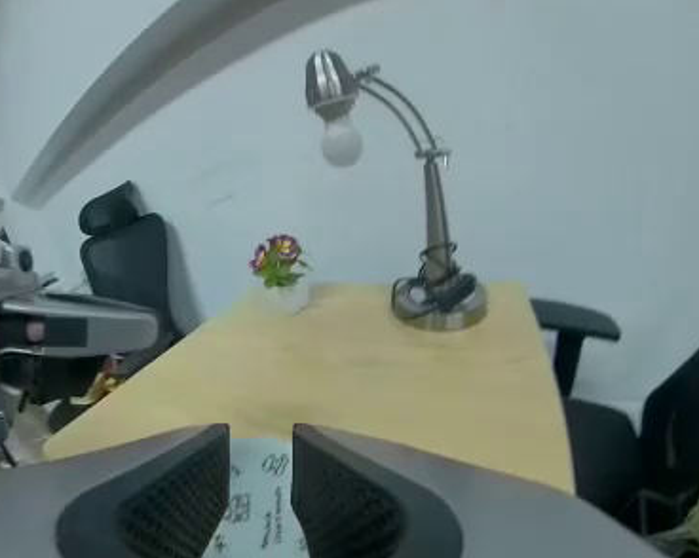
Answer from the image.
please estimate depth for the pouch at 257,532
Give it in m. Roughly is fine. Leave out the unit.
0.19
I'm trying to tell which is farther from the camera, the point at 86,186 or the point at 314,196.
point at 86,186
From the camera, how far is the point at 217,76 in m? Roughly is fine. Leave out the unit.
0.66
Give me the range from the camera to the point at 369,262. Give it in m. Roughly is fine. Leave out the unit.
0.81
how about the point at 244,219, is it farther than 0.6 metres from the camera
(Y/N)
Y
